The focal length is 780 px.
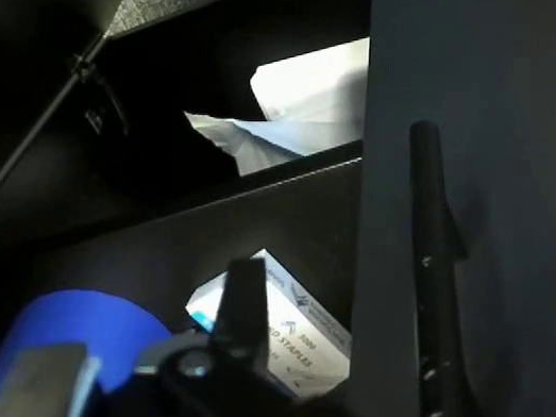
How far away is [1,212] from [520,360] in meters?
0.473

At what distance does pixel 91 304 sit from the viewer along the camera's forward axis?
0.487 metres

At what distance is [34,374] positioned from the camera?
0.110m

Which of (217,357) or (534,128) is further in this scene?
(534,128)

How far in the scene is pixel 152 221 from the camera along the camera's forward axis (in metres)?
0.467

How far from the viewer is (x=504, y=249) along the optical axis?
0.259 m

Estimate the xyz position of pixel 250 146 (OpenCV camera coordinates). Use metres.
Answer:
(-0.027, -0.062, 0.784)

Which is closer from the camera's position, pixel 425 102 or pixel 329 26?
pixel 425 102

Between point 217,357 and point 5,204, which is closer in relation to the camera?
point 217,357

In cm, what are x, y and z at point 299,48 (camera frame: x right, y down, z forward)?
(2.3, -16.5, 80.4)

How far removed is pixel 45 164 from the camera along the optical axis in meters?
0.666

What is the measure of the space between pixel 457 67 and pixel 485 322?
0.200 metres

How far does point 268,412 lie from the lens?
0.095 m

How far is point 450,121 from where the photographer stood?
1.170ft

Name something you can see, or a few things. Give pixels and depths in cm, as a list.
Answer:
- small white box (306, 346): 46.3 cm
- shelf (301, 217): 44.9 cm
- blue roll (115, 323): 47.9 cm

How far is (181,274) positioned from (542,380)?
30.4 cm

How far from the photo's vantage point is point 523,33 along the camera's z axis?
39.7cm

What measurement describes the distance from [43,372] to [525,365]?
0.148 meters
